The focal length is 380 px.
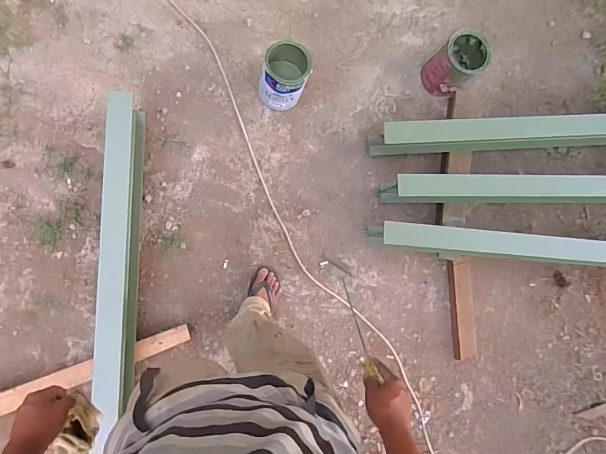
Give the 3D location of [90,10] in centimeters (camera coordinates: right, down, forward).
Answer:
(-81.4, -83.0, 140.1)

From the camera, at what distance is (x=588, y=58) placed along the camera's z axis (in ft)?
5.729

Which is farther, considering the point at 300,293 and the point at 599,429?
the point at 599,429

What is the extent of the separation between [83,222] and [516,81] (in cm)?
181.5

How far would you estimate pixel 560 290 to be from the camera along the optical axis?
5.249ft

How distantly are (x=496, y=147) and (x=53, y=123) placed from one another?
1689mm

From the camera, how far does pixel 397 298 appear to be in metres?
1.473

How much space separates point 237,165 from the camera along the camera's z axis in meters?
1.401

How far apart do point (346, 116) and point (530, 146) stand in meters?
0.765

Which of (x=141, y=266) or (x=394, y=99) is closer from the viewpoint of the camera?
(x=141, y=266)

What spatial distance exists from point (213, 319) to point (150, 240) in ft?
1.170

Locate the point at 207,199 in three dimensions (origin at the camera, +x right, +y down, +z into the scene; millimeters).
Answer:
(-352, -100, 1373)

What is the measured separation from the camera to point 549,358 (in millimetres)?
1583

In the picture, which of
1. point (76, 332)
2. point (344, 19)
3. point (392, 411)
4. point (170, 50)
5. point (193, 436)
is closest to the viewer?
point (193, 436)

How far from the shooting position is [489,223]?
5.147 ft

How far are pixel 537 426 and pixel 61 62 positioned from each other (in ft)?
7.467

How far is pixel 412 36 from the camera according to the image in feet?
5.261

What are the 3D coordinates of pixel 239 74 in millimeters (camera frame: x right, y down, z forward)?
(-246, -587, 1454)

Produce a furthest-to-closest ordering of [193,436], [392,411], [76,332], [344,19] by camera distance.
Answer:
[344,19] > [76,332] > [392,411] > [193,436]

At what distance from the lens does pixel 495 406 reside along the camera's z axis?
4.986 ft

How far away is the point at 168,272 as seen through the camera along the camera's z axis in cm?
132.7

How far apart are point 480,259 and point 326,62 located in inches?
38.28

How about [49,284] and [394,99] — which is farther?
[394,99]
